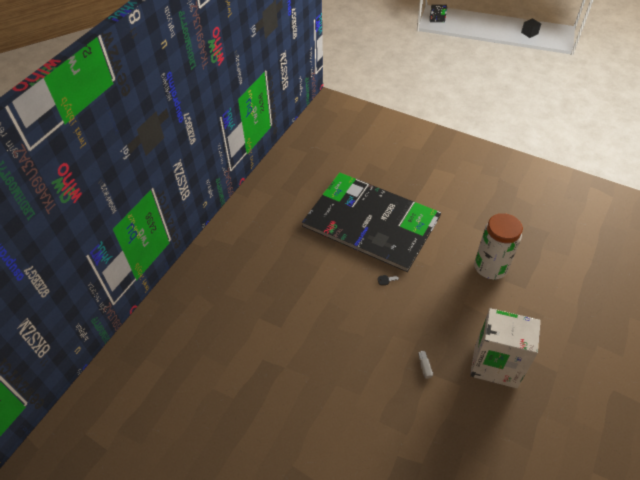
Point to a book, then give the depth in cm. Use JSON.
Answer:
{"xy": [372, 221], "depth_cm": 122.8}

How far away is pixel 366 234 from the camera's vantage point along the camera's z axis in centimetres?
120.7

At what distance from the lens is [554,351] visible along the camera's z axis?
3.462 ft

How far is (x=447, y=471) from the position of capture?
3.058 feet

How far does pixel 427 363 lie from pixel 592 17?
102.74 inches

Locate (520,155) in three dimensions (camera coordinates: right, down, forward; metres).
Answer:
(0.454, -0.191, 1.358)

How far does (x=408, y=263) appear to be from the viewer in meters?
1.161

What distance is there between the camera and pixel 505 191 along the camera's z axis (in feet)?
4.236

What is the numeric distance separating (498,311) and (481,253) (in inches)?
7.21

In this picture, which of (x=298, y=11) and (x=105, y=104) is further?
(x=298, y=11)

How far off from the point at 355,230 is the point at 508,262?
0.302m

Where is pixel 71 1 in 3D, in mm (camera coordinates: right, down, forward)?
(-1182, -1135, 2852)

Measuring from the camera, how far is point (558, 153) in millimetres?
2381

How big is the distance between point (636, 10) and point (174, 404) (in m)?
3.052

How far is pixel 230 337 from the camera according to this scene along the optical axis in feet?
3.555

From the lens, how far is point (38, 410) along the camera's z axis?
99.0 cm

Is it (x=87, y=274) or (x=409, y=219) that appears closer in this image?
(x=87, y=274)

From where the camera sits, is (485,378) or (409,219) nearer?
(485,378)
